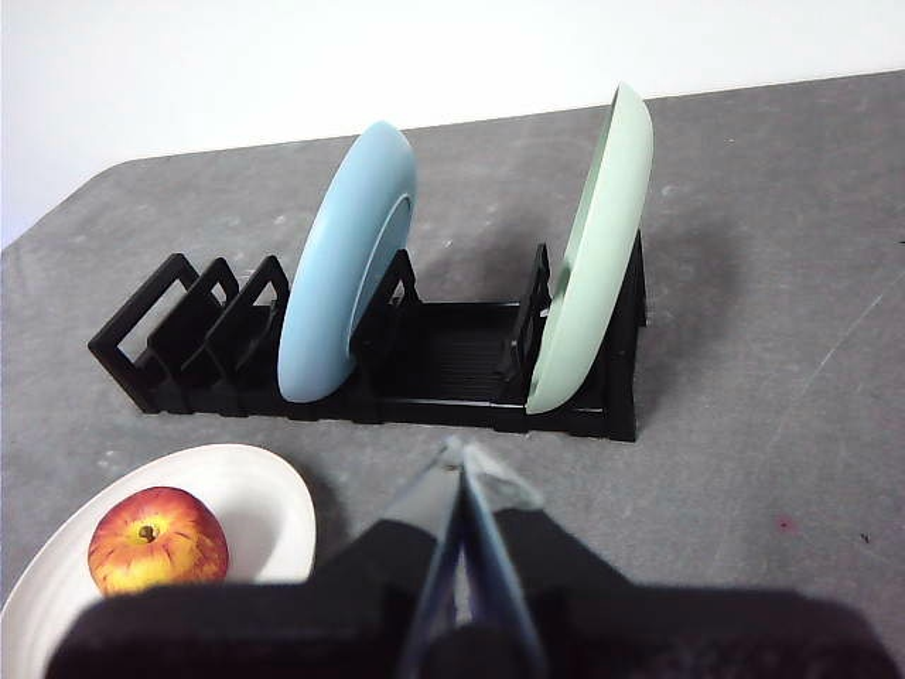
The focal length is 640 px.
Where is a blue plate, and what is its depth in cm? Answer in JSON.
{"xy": [362, 219], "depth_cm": 35.6}
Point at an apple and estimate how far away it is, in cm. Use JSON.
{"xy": [159, 538], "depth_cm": 35.4}
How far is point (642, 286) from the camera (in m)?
0.453
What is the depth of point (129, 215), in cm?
84.4
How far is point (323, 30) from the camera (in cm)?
78.3
